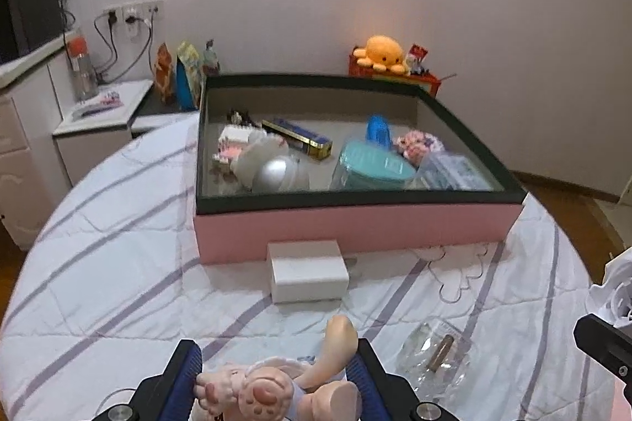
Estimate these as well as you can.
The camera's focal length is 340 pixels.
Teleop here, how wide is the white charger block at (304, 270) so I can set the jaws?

5.0 cm

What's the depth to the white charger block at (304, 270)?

21.8 cm

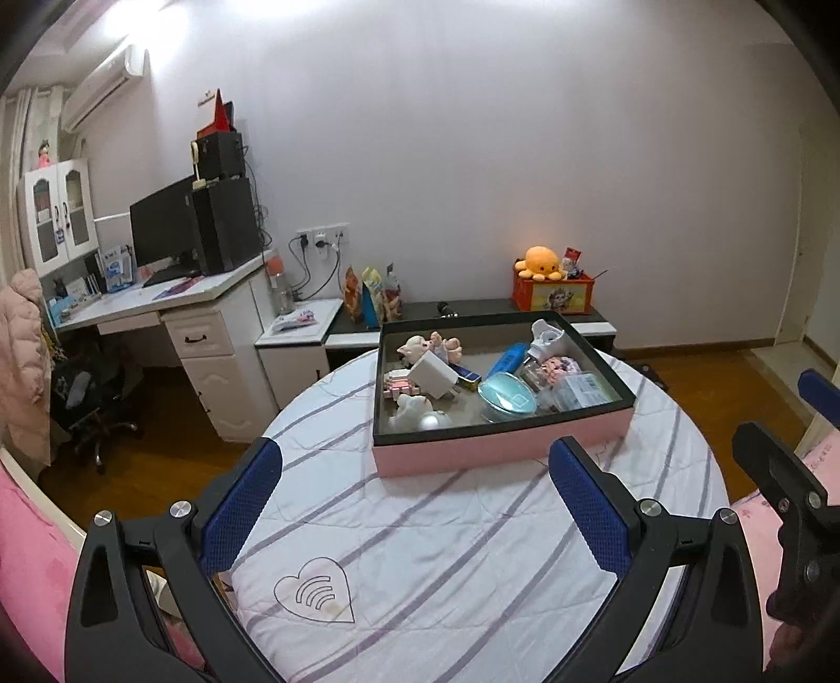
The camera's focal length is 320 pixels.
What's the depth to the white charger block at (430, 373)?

38.2 cm

